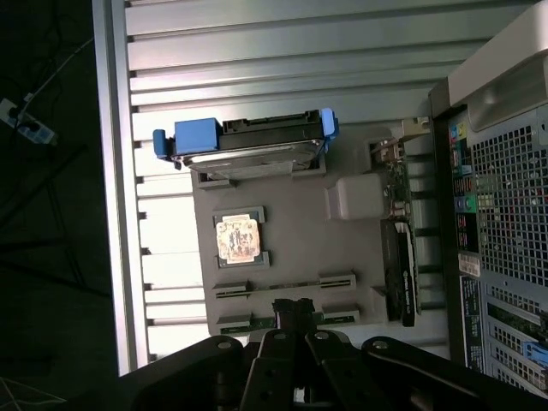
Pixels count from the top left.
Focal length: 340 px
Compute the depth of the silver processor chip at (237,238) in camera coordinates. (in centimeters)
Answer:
34.6 cm.
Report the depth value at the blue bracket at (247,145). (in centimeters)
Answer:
21.3 cm.
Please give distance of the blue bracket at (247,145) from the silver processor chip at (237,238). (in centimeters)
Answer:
15.2 cm.
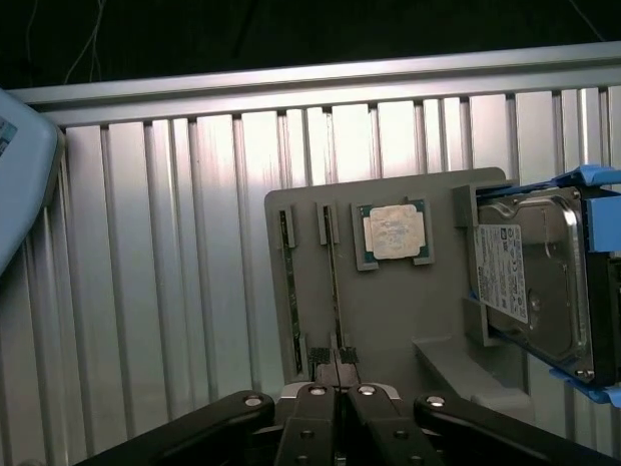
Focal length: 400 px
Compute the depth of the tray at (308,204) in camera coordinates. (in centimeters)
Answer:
33.9 cm.
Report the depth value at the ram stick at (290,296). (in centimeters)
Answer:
33.0 cm.
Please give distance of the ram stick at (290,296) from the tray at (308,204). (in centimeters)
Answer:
7.9 cm.
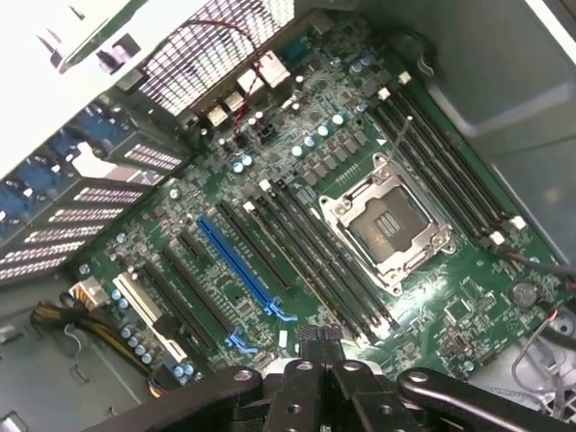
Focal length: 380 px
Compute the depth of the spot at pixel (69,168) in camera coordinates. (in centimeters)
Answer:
21.0 cm.
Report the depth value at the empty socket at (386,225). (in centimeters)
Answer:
31.0 cm.
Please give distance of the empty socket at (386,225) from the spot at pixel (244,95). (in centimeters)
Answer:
15.3 cm.
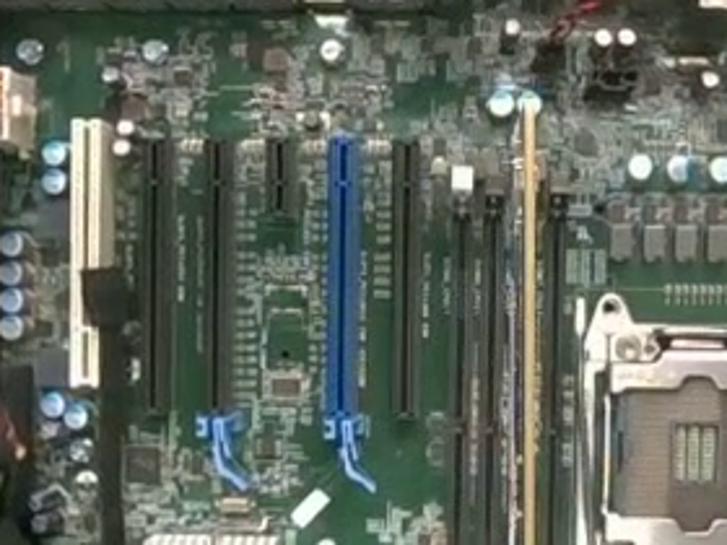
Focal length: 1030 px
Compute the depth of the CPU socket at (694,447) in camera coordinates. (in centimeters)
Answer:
32.4 cm.
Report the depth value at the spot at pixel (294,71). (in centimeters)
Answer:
34.6 cm.
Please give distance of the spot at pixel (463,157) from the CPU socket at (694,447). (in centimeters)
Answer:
12.2 cm.
